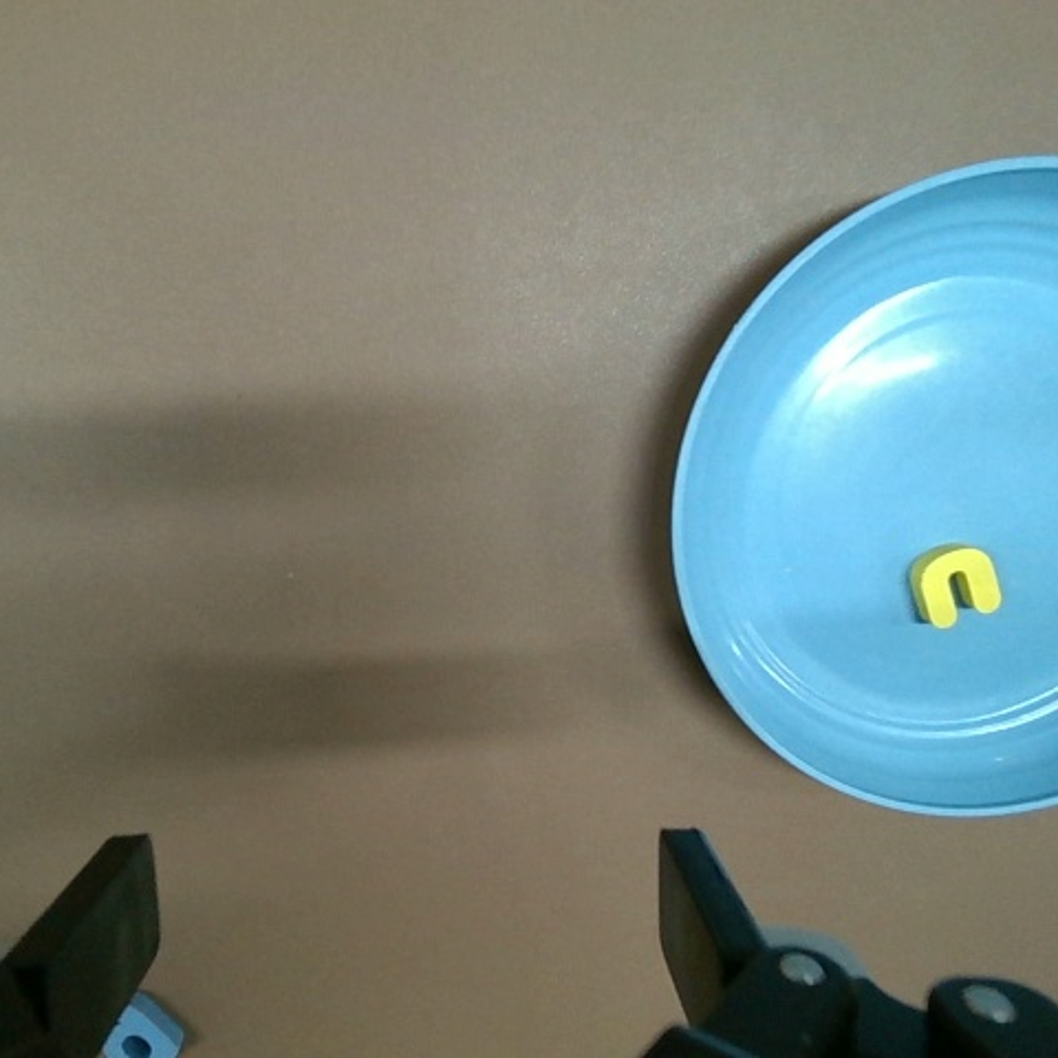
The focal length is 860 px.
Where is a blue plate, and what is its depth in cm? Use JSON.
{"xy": [942, 380], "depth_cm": 26.2}
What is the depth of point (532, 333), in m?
0.264
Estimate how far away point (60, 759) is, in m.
0.292
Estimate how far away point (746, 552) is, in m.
0.269
